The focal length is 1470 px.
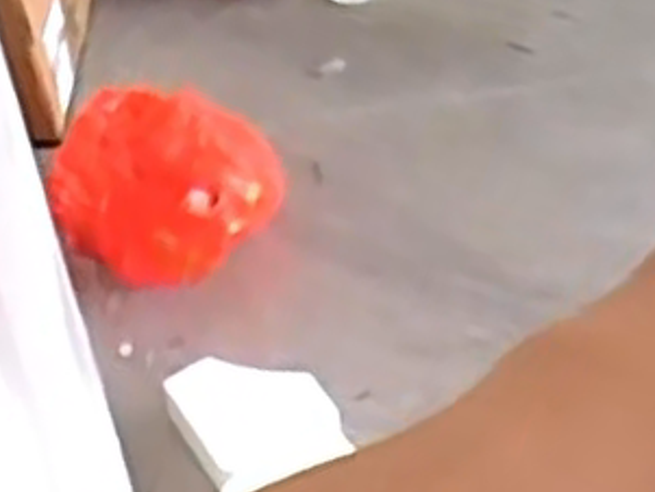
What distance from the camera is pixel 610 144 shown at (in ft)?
6.589

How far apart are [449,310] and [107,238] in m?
0.426

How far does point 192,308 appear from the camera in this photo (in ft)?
5.913

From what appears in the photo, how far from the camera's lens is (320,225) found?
1856 millimetres

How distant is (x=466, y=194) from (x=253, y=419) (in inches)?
18.01

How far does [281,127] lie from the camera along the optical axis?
2.044 m

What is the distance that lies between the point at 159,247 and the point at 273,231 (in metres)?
0.144

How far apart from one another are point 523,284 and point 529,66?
0.392 metres

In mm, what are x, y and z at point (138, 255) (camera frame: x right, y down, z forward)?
(-233, 12, 1797)

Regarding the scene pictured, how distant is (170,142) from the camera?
1.815m

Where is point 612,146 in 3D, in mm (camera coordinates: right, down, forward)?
(377, -133, 2008)

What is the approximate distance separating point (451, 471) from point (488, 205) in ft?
5.600

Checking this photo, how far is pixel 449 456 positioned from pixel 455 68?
1.870 m

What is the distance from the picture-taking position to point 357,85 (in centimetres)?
205.9

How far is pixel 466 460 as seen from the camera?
9.63 inches

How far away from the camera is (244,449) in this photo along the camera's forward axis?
5.434 feet

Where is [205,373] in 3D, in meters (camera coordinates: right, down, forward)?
(-0.141, 0.146, 1.687)

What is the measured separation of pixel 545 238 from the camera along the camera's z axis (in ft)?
6.239
